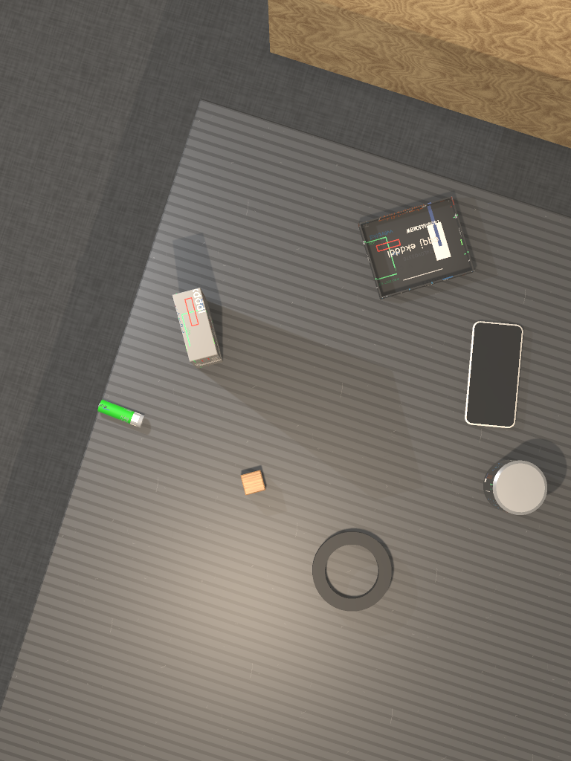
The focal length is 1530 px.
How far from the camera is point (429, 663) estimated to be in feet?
7.12

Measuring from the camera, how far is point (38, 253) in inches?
123.73

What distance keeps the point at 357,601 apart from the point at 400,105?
1340 millimetres

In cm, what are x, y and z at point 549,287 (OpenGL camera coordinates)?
(37.8, 13.4, -219.5)

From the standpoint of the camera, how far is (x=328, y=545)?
2155 mm

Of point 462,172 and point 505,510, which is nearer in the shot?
point 505,510

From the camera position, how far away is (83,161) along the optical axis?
3.15 metres

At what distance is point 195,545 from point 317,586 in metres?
0.18

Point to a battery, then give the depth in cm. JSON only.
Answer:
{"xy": [120, 413], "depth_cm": 216.9}

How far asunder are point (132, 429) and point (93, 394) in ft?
3.15

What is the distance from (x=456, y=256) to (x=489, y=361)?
6.19 inches

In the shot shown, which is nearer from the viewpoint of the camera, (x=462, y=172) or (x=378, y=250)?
(x=378, y=250)

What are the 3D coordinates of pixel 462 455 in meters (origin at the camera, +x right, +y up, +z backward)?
(0.253, -0.107, -2.184)

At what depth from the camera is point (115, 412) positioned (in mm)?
2169

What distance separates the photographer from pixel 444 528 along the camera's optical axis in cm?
218.0

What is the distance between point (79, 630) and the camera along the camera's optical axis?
2.17 metres

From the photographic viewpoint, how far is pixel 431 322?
219.3 cm

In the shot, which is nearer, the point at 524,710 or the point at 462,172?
the point at 524,710

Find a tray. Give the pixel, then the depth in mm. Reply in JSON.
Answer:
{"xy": [415, 247], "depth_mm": 2194}
